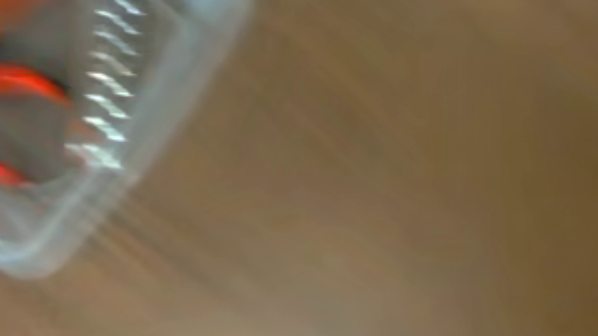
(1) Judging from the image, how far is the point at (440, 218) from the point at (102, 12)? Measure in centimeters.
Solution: 26.5
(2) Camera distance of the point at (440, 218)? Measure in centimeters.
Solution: 43.0
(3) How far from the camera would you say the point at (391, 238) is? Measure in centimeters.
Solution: 42.3
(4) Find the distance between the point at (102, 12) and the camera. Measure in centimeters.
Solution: 38.9
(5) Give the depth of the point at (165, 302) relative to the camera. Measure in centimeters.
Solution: 39.5
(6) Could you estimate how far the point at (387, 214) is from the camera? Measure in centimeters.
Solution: 42.3
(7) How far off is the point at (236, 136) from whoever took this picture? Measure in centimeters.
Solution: 40.4
